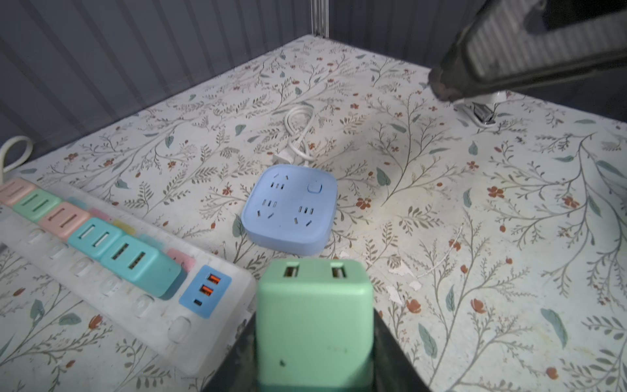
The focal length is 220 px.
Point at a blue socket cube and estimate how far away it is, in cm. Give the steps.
Position in the image: (289, 206)
Endpoints: (247, 199), (334, 217)
Size in pixels = sqrt((334 - 247)^2 + (217 - 199)^2) = 89 px
Real size: about 9.9 cm
Depth = focal length * real size / size in pixels = 220 * 9.9 / 89 = 24.5 cm
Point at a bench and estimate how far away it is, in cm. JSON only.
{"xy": [475, 237], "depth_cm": 23.8}
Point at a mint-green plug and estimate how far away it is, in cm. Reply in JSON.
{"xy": [314, 322], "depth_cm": 7.2}
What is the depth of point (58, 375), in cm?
18.6
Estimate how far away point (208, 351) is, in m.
0.17
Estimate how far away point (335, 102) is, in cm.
41.5
